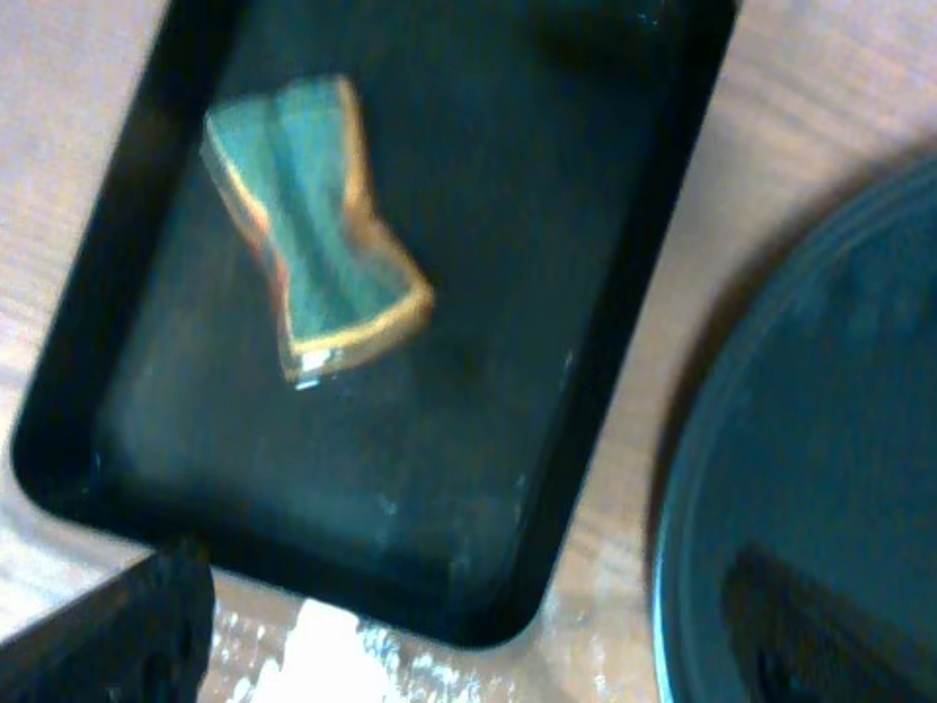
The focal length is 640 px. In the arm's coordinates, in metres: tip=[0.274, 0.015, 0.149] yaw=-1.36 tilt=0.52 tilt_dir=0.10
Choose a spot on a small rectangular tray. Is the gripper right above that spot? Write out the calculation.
Small rectangular tray: pixel (613, 352)
Spot straight below the gripper: (440, 461)
Gap right in the image ≈ 0.062 m
Gap up in the image ≈ 0.043 m
Image right, in the arm's axes = (cos(yaw), sin(yaw)) = (cos(-1.36), sin(-1.36)) = (0.209, -0.978)
Image up, in the arm's axes = (-sin(yaw), cos(yaw)) = (0.978, 0.209)
Move = gap right × image right + gap up × image up = 0.062 × (0.209, -0.978) + 0.043 × (0.978, 0.209) = (0.055, -0.052) m
New position = tip + move = (0.274, 0.015) + (0.055, -0.052) = (0.329, -0.037) m
Length of the move = √(0.055² + (-0.052)²) = 0.076 m
Lined up (within 0.02 m)? 0.076 ≥ 0.02, so no
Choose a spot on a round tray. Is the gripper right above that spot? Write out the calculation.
Round tray: pixel (895, 430)
Spot straight below the gripper: (440, 461)
Gap right in the image ≈ 0.188 m
Gap up in the image ≈ 0.014 m
Image right, in the arm's axes = (cos(yaw), sin(yaw)) = (cos(-1.36), sin(-1.36)) = (0.209, -0.978)
Image up, in the arm's axes = (-sin(yaw), cos(yaw)) = (0.978, 0.209)
Move = gap right × image right + gap up × image up = 0.188 × (0.209, -0.978) + 0.014 × (0.978, 0.209) = (0.053, -0.181) m
New position = tip + move = (0.274, 0.015) + (0.053, -0.181) = (0.327, -0.166) m
Length of the move = √(0.053² + (-0.181)²) = 0.189 m
Lined up (within 0.02 m)? 0.189 ≥ 0.02, so no
